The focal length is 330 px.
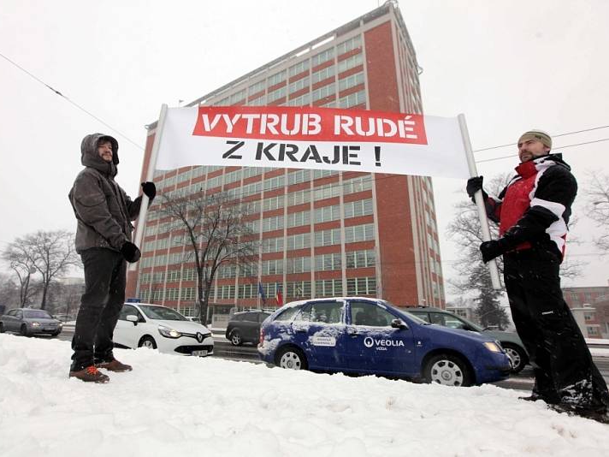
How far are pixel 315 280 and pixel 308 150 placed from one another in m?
39.4

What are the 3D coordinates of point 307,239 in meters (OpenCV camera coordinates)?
(0.36, 1.48, 45.38)

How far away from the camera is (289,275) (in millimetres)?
44795

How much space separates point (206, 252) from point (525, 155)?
2613 cm

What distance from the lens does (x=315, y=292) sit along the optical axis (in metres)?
42.4

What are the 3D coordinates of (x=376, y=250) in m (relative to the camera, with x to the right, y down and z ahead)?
(8.36, 2.53, 38.39)

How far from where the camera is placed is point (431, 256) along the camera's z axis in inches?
1746

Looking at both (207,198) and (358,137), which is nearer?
(358,137)

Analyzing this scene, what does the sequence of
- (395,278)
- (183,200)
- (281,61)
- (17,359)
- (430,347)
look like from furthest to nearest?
(281,61)
(395,278)
(183,200)
(430,347)
(17,359)

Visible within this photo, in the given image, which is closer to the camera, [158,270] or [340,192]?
[340,192]

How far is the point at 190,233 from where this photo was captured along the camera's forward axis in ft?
85.1

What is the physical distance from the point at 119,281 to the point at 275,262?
144 feet

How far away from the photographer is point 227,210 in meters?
27.9

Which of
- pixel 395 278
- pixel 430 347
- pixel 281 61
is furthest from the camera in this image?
pixel 281 61

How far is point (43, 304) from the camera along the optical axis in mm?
39780

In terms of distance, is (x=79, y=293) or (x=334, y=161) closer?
(x=334, y=161)

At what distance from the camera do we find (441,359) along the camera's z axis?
5.08 m

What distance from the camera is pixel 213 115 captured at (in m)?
4.50

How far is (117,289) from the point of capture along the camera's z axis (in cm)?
321

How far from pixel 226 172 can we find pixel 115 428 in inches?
2268

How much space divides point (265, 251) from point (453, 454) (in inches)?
1844

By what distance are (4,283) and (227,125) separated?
295 feet

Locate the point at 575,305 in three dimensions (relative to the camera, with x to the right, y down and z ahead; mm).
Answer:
(28322, 8026, 35553)
